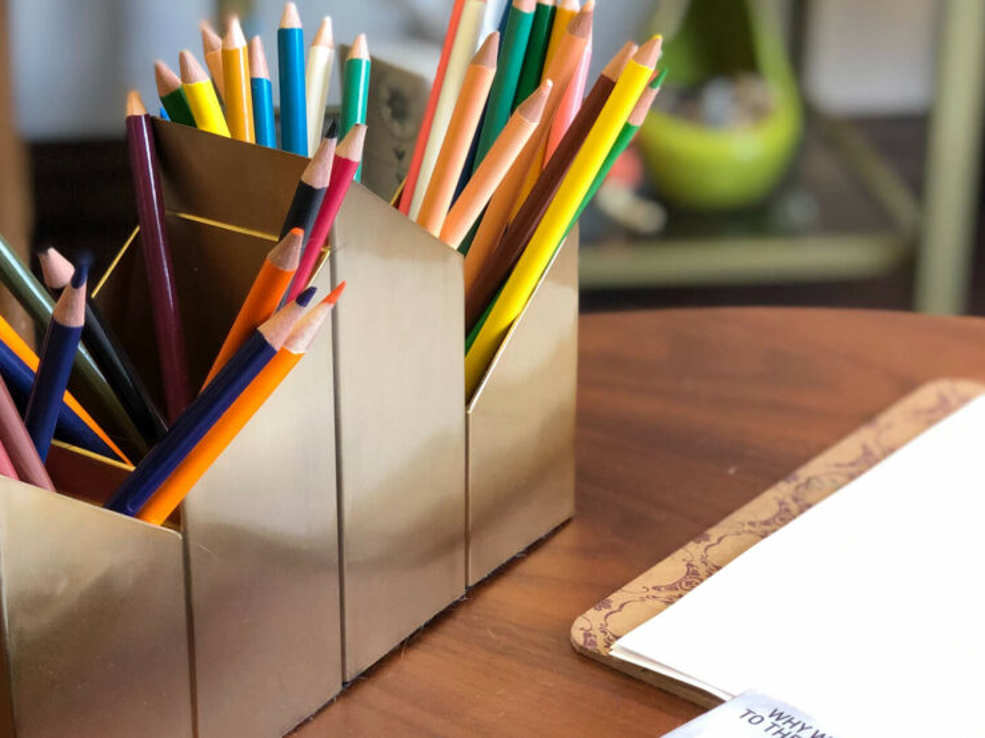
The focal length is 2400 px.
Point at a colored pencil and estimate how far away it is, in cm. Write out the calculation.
Position in the image: (555, 223)
Endpoints: (464, 384), (647, 45)
Apparent size = √((647 − 464)² + (384 − 45)²) = 385 px
True size ≈ 12.4 cm
Depth = focal length × true size / apparent size = 2400 × 12.4 / 385 = 77.3 cm
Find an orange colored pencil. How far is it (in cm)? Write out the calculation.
Position in the image: (237, 414)
Endpoints: (145, 521), (344, 284)
Apparent size = √((344 − 145)² + (521 − 284)²) = 309 px
True size ≈ 8.5 cm
Depth = focal length × true size / apparent size = 2400 × 8.5 / 309 = 66.0 cm
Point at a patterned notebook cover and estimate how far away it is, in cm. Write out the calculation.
Position in the image: (760, 526)
Endpoints: (584, 653), (957, 380)
Apparent size = √((957 − 584)² + (653 − 380)²) = 462 px
True size ≈ 15.7 cm
Depth = focal length × true size / apparent size = 2400 × 15.7 / 462 = 81.6 cm
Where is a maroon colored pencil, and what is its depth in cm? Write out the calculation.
Position in the image: (157, 259)
Endpoints: (132, 89), (179, 414)
Apparent size = √((179 − 132)² + (414 − 89)²) = 328 px
True size ≈ 9.8 cm
Depth = focal length × true size / apparent size = 2400 × 9.8 / 328 = 71.7 cm
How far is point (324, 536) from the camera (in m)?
0.71
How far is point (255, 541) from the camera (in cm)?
68.9
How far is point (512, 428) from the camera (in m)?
0.80
